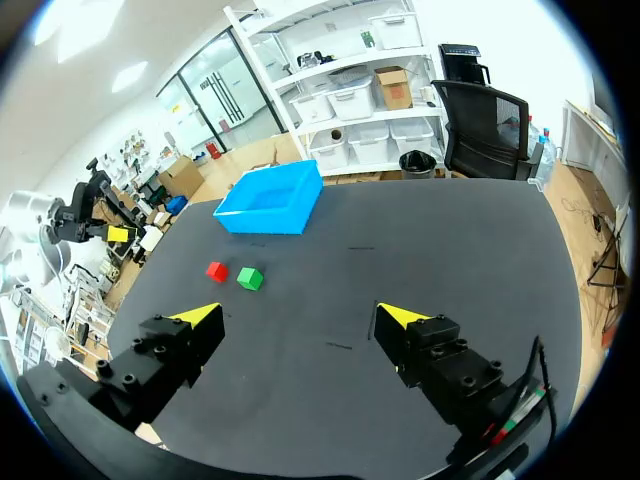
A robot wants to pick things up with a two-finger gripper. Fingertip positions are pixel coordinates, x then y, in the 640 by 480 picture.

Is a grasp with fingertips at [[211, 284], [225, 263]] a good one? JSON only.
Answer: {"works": true}

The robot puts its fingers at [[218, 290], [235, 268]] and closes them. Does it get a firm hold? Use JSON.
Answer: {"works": false, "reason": "misses"}

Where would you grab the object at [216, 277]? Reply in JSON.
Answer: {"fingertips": [[211, 283], [227, 263]]}

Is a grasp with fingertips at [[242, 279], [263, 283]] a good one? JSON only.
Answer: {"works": true}

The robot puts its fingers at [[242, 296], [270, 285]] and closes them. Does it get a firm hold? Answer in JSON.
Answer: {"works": false, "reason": "slips"}

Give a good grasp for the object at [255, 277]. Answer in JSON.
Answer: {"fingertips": [[237, 288], [269, 272]]}

